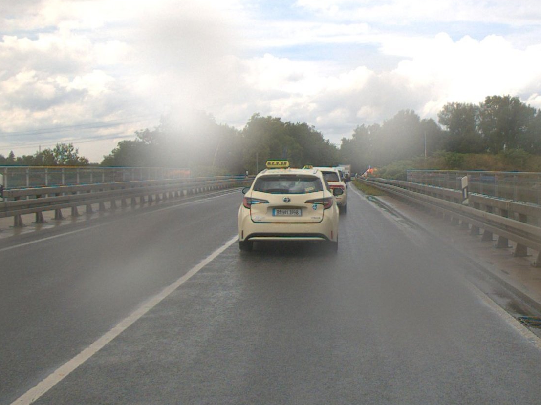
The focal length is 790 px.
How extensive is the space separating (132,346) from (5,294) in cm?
307

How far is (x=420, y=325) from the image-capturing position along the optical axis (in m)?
7.70

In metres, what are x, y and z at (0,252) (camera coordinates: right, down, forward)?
(-4.64, 0.81, 14.15)

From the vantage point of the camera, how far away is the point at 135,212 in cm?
2578

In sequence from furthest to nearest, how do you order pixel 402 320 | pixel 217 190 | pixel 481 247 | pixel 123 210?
pixel 217 190, pixel 123 210, pixel 481 247, pixel 402 320

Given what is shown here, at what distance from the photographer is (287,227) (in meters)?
13.0

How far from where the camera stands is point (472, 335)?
23.2ft

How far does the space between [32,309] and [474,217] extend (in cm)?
942

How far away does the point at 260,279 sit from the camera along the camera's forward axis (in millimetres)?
10814

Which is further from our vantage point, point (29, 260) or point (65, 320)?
point (29, 260)

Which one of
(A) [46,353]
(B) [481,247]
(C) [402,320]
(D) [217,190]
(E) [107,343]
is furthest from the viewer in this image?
(D) [217,190]

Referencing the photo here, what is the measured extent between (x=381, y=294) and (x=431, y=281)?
128cm

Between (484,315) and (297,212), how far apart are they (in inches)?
215

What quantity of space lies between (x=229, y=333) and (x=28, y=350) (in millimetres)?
1722

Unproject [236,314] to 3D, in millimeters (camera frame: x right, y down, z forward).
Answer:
(-348, 1105, 8257)

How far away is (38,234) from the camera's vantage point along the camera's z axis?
17.4 metres

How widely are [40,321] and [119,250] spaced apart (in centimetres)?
661

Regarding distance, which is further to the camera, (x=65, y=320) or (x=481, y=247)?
(x=481, y=247)

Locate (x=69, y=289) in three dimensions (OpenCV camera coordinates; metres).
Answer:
(-2.46, 1.01, 10.05)

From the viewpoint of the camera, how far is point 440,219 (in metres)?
21.4

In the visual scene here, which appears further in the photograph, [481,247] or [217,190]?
[217,190]

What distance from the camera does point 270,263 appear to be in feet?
42.7

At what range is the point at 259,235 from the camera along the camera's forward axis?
13106mm
